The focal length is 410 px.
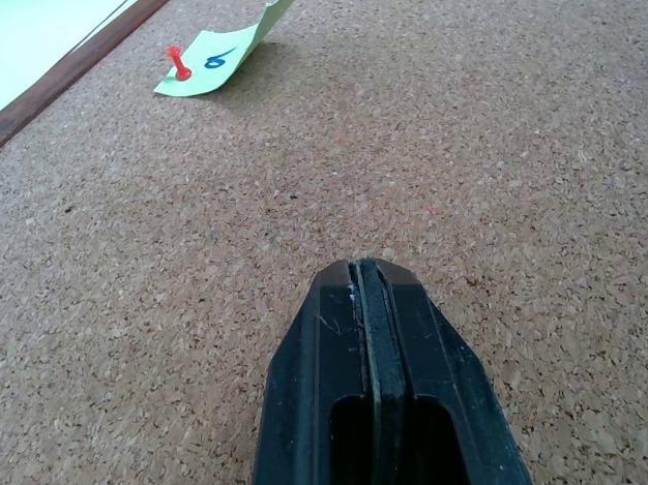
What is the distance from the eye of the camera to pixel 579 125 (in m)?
0.135

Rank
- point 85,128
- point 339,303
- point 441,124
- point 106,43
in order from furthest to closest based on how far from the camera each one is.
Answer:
point 106,43 > point 85,128 > point 441,124 > point 339,303

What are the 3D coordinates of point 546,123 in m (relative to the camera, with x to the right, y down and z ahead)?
(0.076, -0.041, 0.138)

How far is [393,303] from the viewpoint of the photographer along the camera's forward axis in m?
0.075

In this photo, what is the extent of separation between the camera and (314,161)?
14.0 centimetres

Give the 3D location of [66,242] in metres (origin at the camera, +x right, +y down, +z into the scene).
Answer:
(-0.084, 0.000, 0.132)

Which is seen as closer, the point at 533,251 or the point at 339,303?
the point at 339,303

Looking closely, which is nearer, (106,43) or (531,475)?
(531,475)

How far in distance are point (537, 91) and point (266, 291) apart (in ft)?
0.402

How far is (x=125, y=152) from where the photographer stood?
0.157 m

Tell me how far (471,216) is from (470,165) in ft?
0.070

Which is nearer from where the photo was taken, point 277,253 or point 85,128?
point 277,253

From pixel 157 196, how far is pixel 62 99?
94 mm

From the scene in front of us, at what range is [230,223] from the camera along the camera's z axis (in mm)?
128

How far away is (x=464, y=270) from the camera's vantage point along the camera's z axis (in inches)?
4.26

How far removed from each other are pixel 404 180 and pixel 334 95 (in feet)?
0.178

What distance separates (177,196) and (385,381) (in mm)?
104

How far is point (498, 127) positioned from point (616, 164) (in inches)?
1.46

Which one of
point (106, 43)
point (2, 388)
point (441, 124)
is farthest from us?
point (106, 43)

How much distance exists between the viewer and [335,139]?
5.74 inches

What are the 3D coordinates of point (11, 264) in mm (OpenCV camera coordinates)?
(-101, 7, 129)

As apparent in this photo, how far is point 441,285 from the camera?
0.106 meters

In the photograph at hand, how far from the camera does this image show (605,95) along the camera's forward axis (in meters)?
0.143
